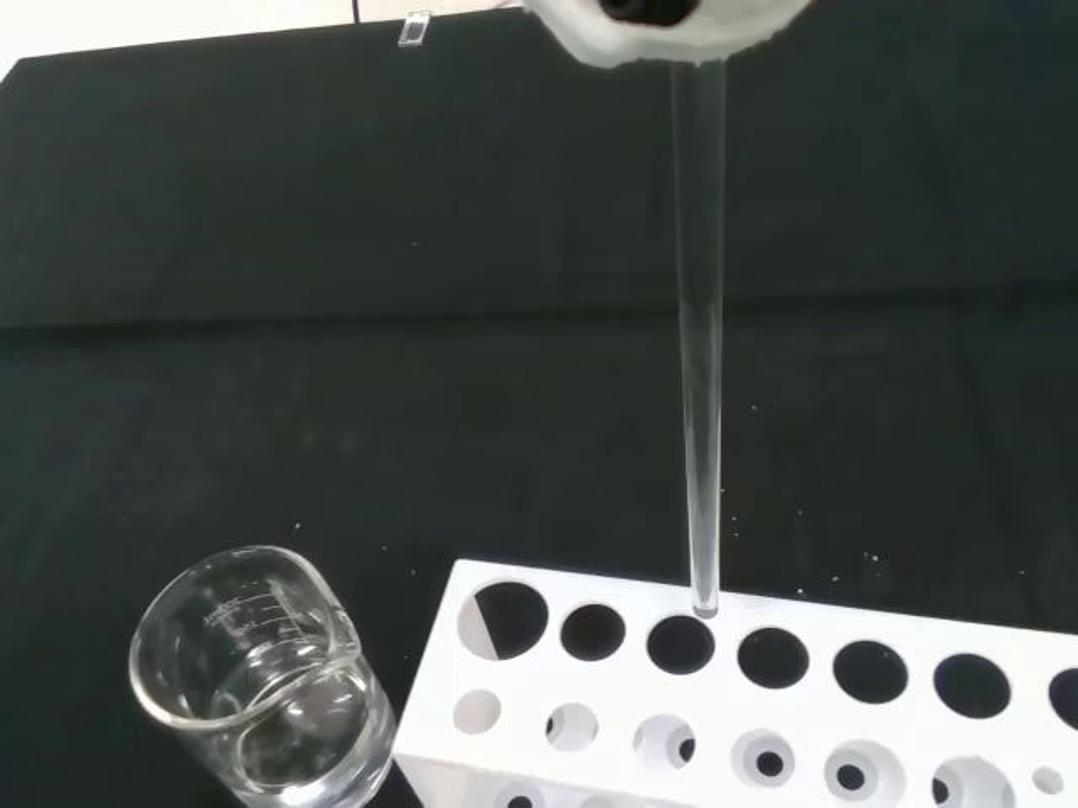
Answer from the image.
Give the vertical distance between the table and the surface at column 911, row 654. 8.8 centimetres
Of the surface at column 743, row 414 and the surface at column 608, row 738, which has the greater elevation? the surface at column 608, row 738
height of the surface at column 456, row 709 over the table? 8.7 centimetres
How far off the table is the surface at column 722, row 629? 8.8 centimetres
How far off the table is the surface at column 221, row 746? 8.0 centimetres
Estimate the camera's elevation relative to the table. 38.9 centimetres
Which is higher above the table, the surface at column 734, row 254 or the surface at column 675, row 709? the surface at column 675, row 709
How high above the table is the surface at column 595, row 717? 8.4 centimetres
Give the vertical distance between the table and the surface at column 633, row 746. 8.6 centimetres
